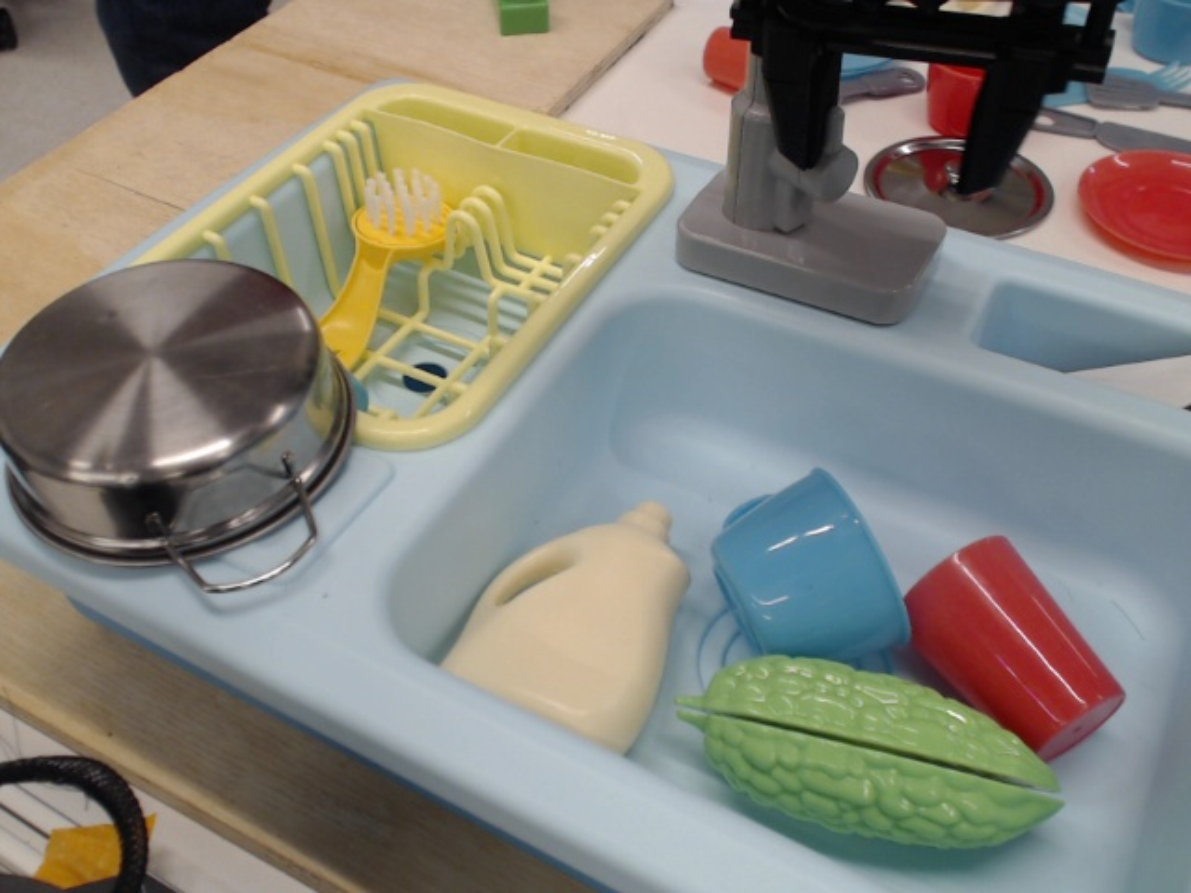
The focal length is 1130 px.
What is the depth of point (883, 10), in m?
0.309
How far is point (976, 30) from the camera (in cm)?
30.0
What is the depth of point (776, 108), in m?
0.330
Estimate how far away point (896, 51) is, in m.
0.310
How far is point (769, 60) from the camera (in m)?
0.315
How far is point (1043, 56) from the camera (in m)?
0.287
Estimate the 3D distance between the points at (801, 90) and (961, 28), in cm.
4.5
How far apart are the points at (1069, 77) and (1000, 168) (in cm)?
3.0
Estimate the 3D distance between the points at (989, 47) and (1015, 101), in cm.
1.6
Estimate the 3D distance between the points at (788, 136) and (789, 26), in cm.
3.8
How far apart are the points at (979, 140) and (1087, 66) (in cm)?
3.2
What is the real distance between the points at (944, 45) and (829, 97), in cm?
4.9
